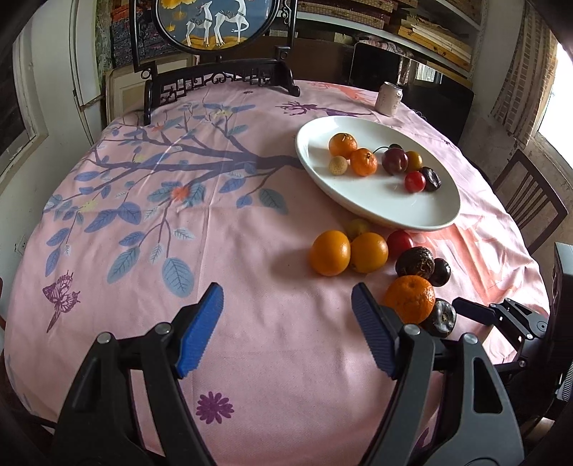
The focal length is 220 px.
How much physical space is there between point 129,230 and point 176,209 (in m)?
0.060

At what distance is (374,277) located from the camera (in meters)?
0.191

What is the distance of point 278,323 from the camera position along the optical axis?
157 mm

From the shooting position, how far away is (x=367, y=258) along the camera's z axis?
17.5cm

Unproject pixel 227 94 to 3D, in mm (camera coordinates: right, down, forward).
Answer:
(-143, -324, 452)

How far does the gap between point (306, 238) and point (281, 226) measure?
0.091 ft

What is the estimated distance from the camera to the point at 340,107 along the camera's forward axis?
18.26 inches

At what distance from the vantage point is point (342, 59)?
915mm

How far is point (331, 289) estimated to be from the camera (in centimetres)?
18.0

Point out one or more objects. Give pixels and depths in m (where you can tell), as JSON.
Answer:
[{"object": "oranges", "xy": [330, 252], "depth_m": 0.171}, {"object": "plate", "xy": [376, 207]}, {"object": "wooden chair", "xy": [529, 204]}, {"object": "mandarin", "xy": [410, 299], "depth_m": 0.142}]

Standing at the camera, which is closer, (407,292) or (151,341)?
(151,341)

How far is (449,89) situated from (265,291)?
66.62 inches

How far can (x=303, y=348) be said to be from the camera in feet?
0.480

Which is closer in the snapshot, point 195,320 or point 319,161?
point 195,320

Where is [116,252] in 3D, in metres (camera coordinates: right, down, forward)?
(-0.173, 0.026, 0.174)

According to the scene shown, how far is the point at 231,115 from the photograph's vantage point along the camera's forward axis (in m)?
0.370

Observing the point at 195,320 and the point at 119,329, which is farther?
the point at 119,329

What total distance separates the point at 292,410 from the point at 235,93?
0.580 meters
